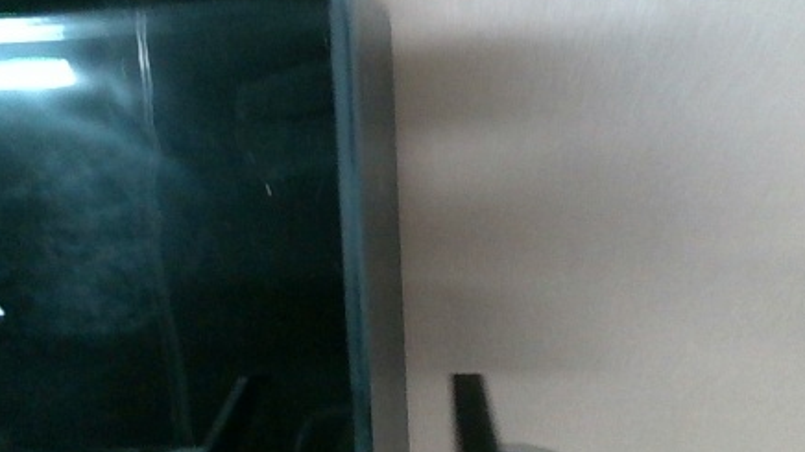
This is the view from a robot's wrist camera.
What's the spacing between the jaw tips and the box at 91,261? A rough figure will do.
Approximately 5 inches.
